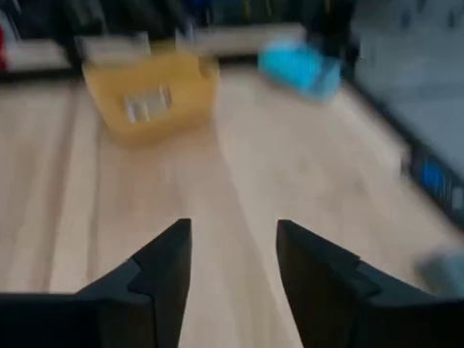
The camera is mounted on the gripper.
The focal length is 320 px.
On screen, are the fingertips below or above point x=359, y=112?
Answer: In the picture, the fingertips are below point x=359, y=112.
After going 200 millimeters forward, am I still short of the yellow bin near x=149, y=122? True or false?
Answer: True.
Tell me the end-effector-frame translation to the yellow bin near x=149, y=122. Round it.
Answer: The gripper should go 0.10 meters left, 0.03 meters down and 0.36 meters forward.
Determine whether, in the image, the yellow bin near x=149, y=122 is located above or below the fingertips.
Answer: In the image, the yellow bin near x=149, y=122 is above the fingertips.
